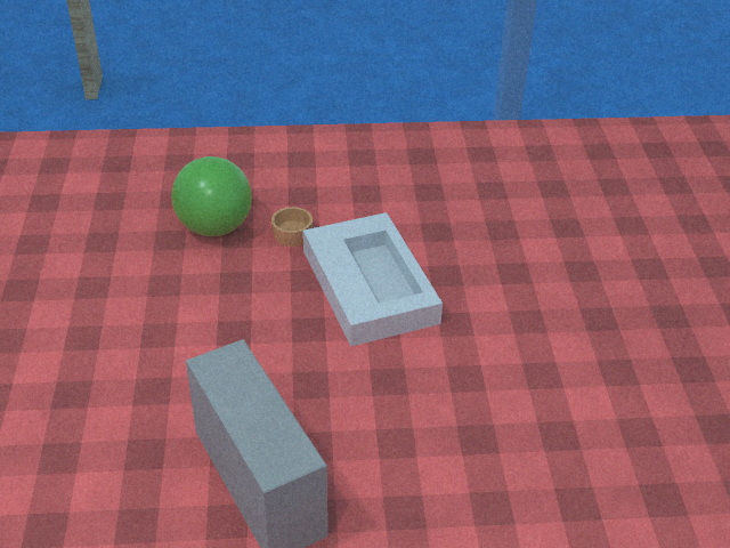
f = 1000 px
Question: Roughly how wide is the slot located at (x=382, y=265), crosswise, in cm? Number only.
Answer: 4

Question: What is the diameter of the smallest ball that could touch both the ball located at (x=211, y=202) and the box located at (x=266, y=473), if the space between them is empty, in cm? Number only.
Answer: 18

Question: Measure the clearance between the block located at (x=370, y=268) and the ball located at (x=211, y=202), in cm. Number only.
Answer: 5

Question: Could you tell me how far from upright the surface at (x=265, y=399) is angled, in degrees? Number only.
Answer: 90

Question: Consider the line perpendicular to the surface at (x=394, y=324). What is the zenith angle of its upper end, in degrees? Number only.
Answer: 90

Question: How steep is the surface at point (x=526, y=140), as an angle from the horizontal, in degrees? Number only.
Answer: 0

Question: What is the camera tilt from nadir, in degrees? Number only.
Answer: 49

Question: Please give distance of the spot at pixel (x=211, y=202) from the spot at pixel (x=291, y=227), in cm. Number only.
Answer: 8

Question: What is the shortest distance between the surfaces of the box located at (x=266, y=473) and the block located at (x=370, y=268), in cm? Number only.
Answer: 10

